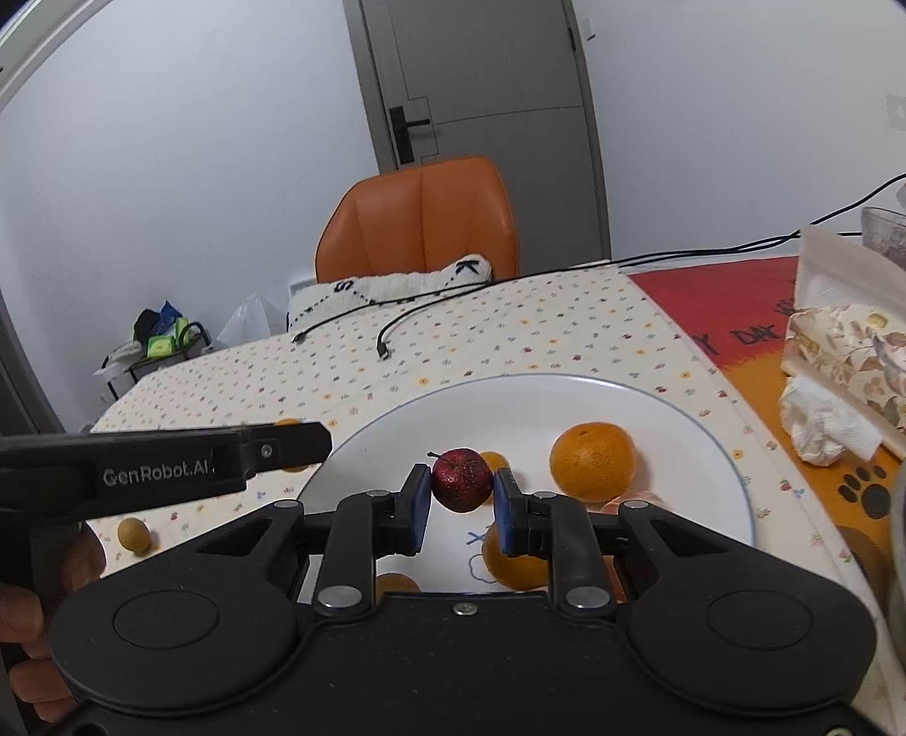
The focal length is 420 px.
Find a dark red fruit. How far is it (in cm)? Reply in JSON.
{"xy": [460, 476], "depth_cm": 13.0}
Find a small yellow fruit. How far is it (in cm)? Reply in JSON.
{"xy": [133, 535], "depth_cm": 21.0}
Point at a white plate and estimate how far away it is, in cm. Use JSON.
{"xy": [517, 418], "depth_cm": 24.3}
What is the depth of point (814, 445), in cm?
17.3
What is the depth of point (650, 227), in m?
1.272
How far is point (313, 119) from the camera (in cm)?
136.6
